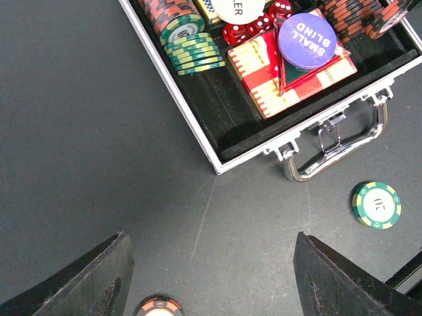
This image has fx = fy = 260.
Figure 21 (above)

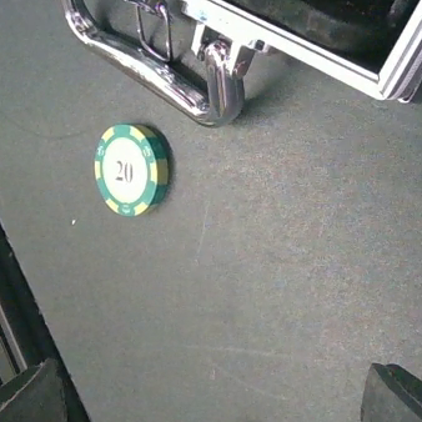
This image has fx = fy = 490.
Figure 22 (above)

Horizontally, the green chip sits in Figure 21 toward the right.
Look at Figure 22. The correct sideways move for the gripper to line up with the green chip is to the left.
